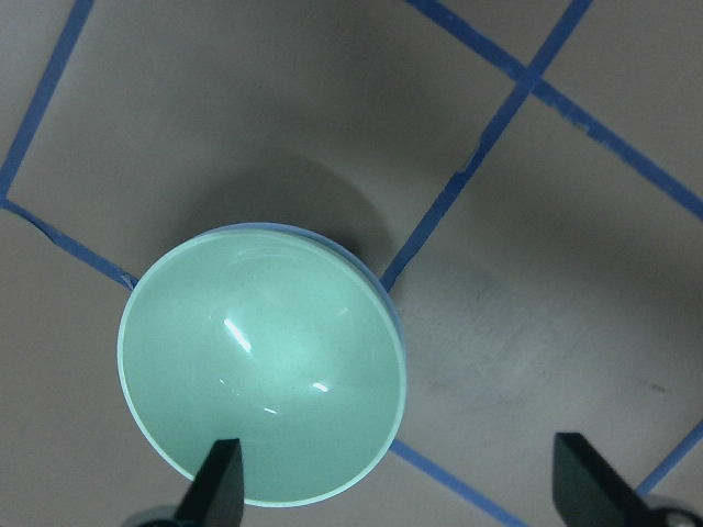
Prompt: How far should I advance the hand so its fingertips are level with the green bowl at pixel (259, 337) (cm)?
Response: 16.9 centimetres.

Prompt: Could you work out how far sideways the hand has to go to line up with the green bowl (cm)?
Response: 7.5 centimetres to the left.

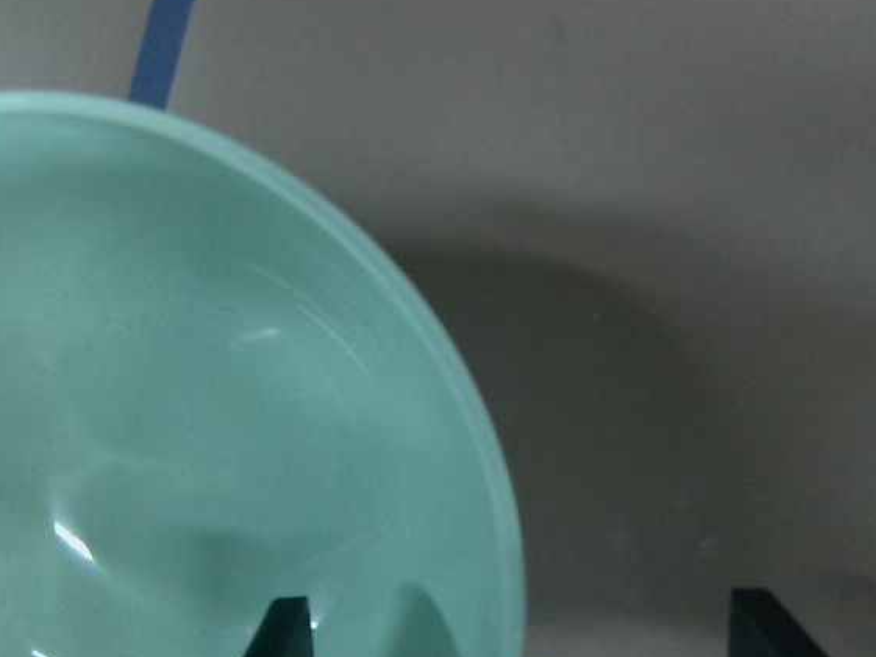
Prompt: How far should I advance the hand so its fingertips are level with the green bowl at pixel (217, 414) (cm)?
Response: 1.3 centimetres.

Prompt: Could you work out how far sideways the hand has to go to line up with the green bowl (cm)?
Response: 6.9 centimetres to the left.

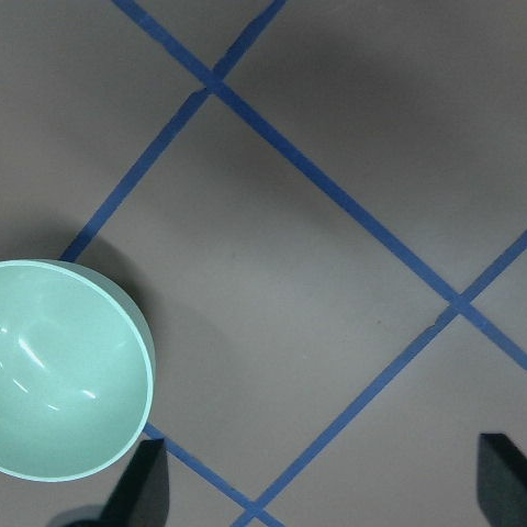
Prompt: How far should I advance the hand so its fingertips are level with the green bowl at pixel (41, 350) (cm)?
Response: 20.9 centimetres.

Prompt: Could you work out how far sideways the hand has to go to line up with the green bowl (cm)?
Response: 18.9 centimetres to the left.

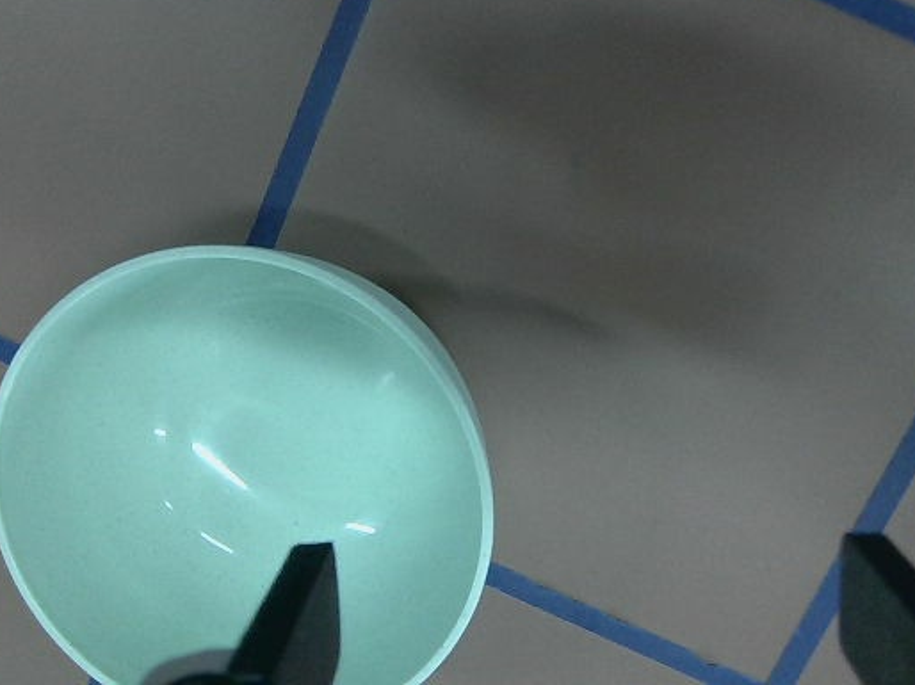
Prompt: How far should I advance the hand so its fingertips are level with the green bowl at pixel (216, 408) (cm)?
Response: 12.5 centimetres.

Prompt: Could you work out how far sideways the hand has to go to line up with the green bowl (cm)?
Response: 11.8 centimetres to the left.

